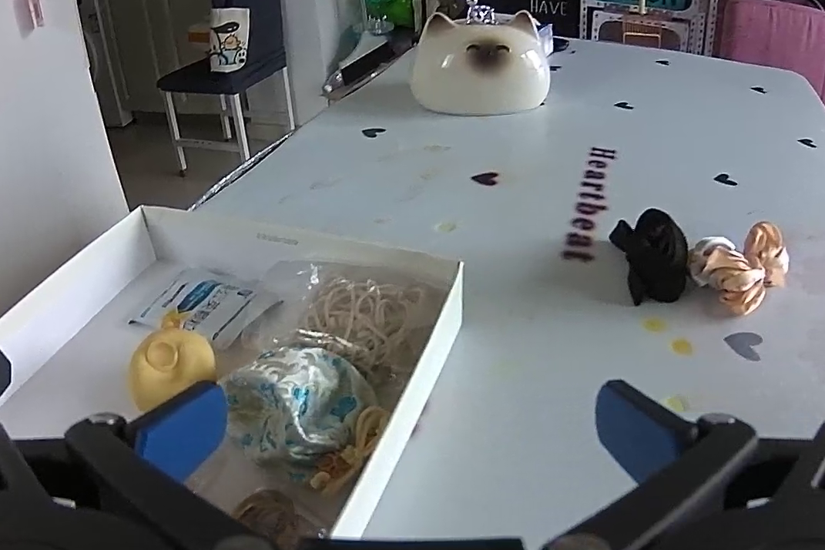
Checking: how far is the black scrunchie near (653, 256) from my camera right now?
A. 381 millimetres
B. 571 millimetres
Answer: A. 381 millimetres
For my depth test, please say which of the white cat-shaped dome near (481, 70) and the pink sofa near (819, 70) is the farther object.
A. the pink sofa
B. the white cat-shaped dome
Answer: A. the pink sofa
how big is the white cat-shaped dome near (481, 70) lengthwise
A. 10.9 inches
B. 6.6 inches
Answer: B. 6.6 inches
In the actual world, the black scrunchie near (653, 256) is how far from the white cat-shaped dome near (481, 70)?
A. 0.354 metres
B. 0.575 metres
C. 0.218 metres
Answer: A. 0.354 metres
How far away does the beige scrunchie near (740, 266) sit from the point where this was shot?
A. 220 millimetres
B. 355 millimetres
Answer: B. 355 millimetres
